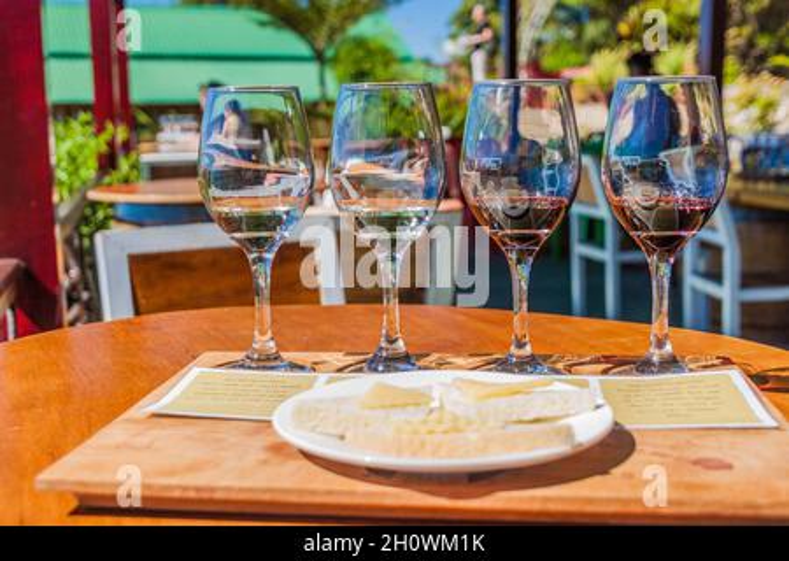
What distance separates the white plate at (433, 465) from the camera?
around 0.849 m
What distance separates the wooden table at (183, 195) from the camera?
around 3.392 m
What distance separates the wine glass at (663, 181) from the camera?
around 1.093 m
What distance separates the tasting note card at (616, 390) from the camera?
around 1.059 m
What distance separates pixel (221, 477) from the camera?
around 0.880 m
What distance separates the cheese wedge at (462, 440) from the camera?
around 0.868 m
